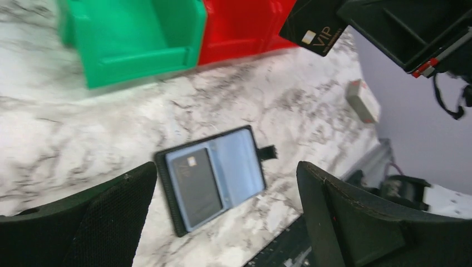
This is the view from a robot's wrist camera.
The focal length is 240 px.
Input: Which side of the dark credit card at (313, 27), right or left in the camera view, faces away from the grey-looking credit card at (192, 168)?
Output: right
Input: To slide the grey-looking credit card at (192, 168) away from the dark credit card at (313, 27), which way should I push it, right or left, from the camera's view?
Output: left
